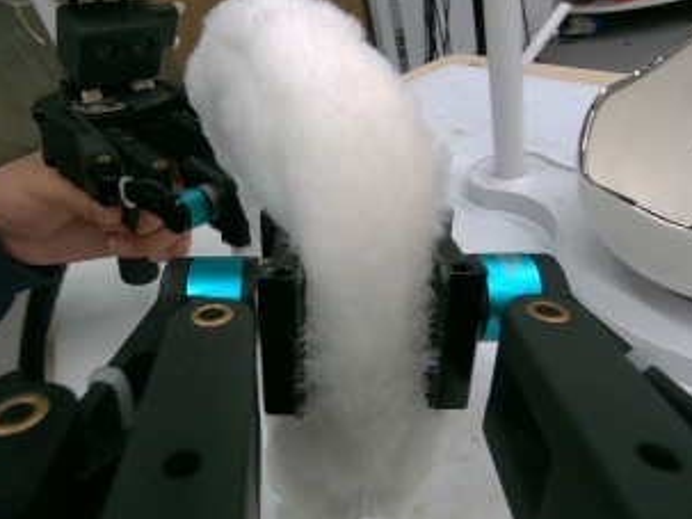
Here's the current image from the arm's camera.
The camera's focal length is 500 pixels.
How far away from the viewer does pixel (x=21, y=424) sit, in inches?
Roughly 2.1 inches
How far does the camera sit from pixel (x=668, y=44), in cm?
Roughly 223.6 centimeters
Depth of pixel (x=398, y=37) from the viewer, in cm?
Roughly 204.8 centimeters
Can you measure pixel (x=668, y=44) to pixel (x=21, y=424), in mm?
Roughly 2770 millimeters
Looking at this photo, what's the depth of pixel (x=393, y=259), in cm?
Roughly 9.0 centimeters
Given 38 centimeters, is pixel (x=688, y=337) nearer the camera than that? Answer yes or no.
Yes
